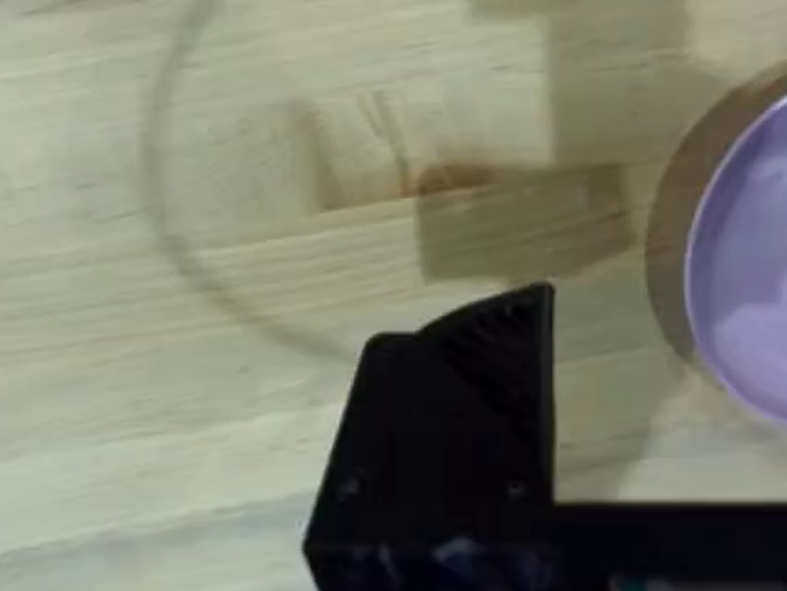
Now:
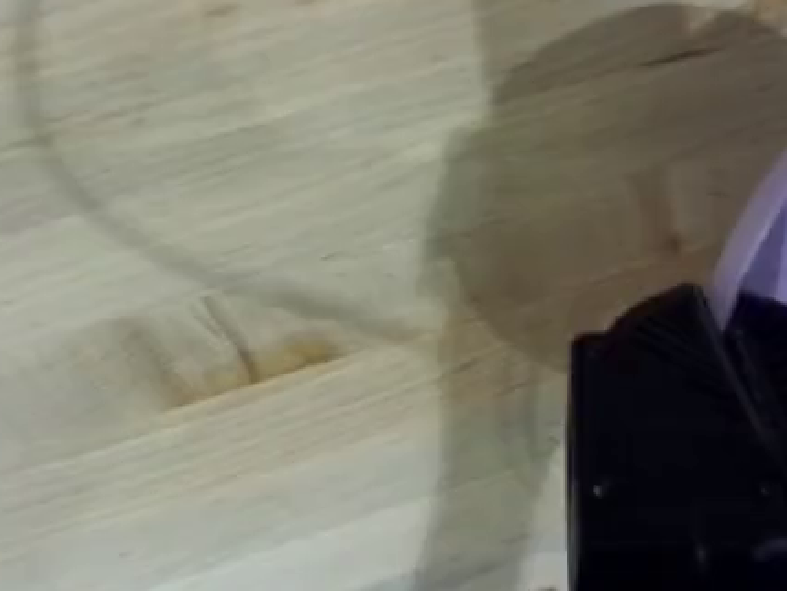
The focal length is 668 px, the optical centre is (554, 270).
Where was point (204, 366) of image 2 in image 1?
[362, 168]
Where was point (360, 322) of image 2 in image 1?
[518, 146]
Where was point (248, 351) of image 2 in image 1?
[406, 159]
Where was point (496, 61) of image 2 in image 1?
out of view
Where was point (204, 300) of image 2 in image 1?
[375, 95]
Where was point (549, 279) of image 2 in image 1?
[714, 130]
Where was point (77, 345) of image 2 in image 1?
[249, 125]
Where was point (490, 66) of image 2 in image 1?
out of view
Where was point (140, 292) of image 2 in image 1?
[317, 76]
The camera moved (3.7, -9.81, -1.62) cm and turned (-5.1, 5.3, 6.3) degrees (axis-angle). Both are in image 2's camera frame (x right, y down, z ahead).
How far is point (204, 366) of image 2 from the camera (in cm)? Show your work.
Same point in image 1: (362, 168)
Lens distortion: small
Corrected for the turn = (362, 168) rotated by (5.1, -5.3, -6.3) degrees = (275, 128)
Disparity in y = 128 - 366 = -238 px
Pixels from centre = 128 - 270 = -142 px
Depth = (focal length * move down - pixels from centre * move ahead) / disparity = (668 * (-9.81) - (-142) * (-1.62)) / (-238) = (-6553.08 - 230.04) / (-238) = -6783.12 / (-238) = 28.5 cm
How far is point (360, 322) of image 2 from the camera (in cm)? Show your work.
Same point in image 1: (518, 146)
Lens distortion: small
Corrected for the turn = (518, 146) rotated by (5.1, -5.3, -6.3) degrees = (437, 90)
Disparity in y = 90 - 322 = -232 px
Pixels from centre = 90 - 270 = -180 px
Depth = (focal length * move down - pixels from centre * move ahead) / disparity = (668 * (-9.81) - (-180) * (-1.62)) / (-232) = (-6553.08 - 291.6) / (-232) = -6844.68 / (-232) = 29.5 cm
